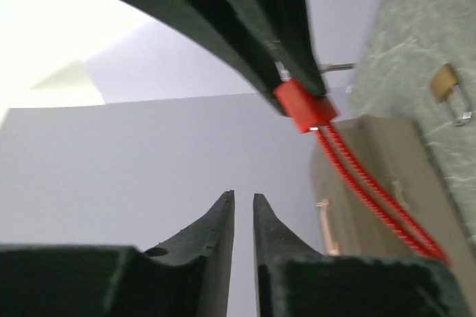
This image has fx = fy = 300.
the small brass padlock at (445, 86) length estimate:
10.9 cm.
